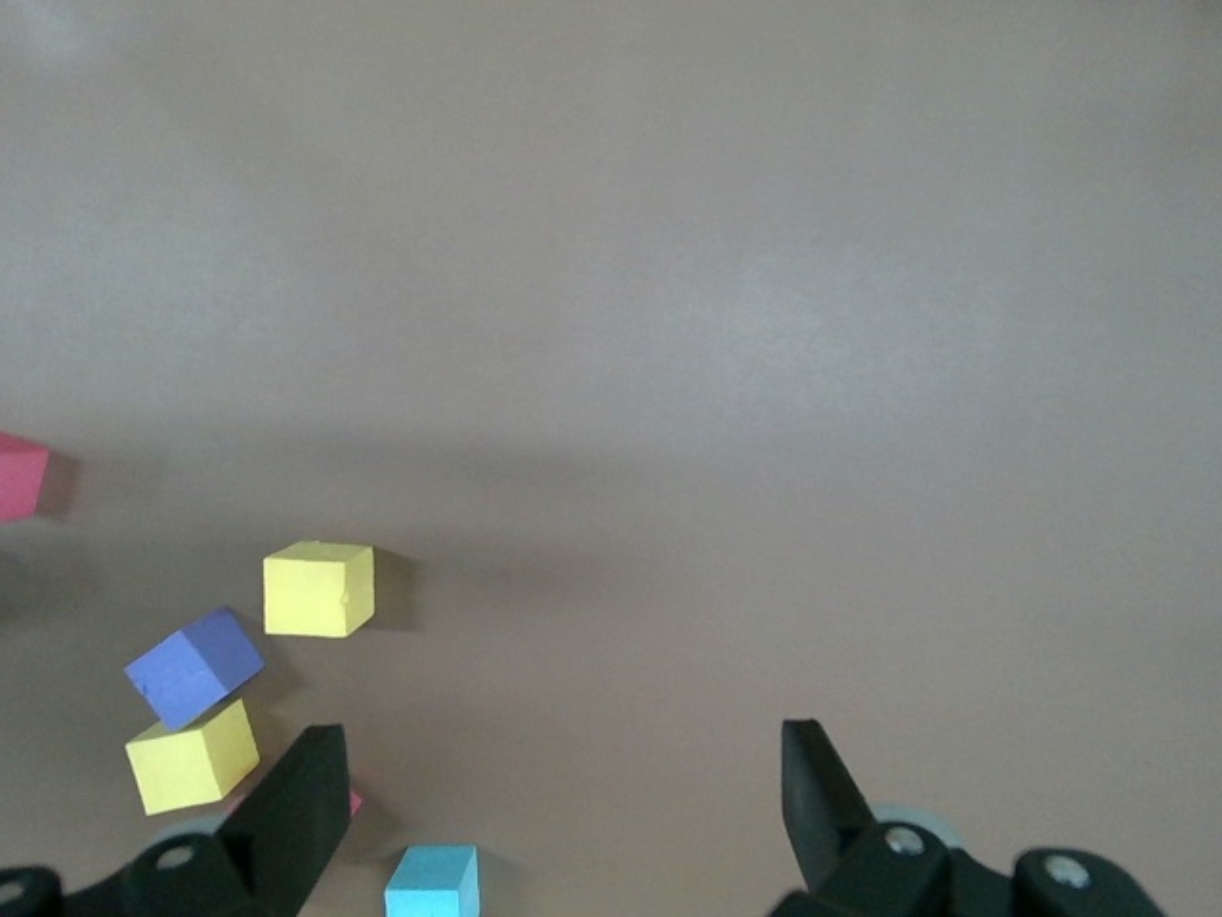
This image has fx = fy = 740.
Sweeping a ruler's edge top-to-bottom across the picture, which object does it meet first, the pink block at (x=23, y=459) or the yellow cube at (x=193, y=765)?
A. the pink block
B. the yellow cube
A
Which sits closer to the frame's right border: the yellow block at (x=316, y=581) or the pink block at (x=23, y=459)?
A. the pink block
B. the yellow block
B
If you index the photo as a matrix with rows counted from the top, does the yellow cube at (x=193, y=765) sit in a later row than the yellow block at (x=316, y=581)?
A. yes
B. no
A
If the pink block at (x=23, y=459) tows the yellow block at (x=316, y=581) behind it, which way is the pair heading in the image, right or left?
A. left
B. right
A
